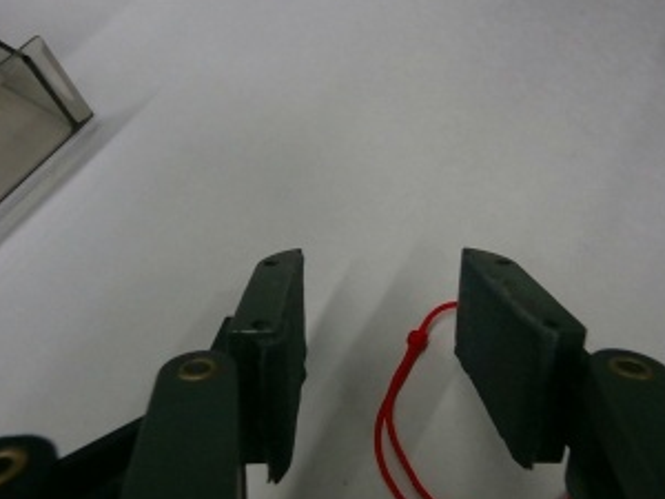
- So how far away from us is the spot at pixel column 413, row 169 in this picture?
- That's 0.142 metres.
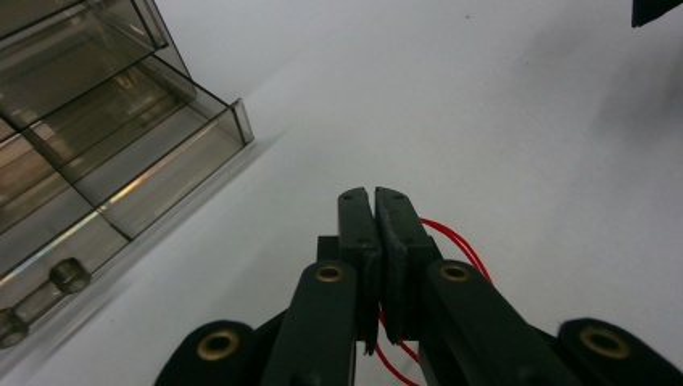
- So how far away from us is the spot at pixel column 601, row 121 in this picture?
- That's 0.199 metres.
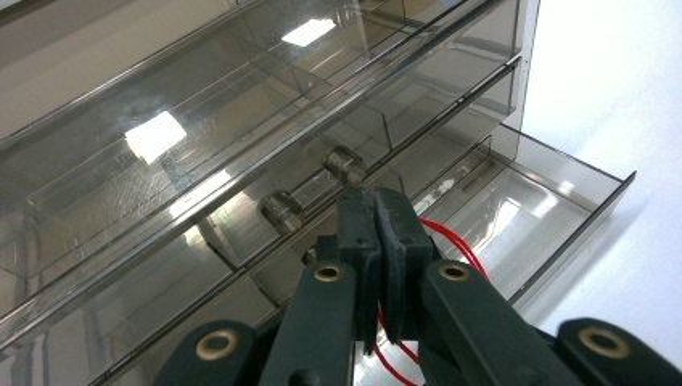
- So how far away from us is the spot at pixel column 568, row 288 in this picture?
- That's 0.154 metres.
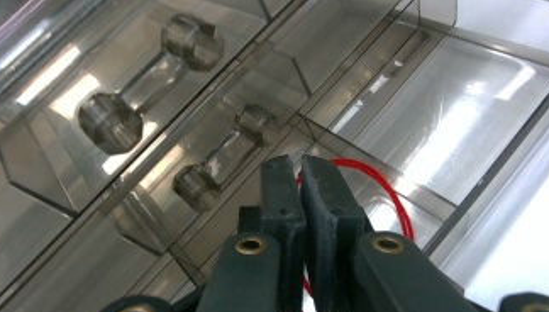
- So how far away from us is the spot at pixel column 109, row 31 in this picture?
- That's 0.073 metres.
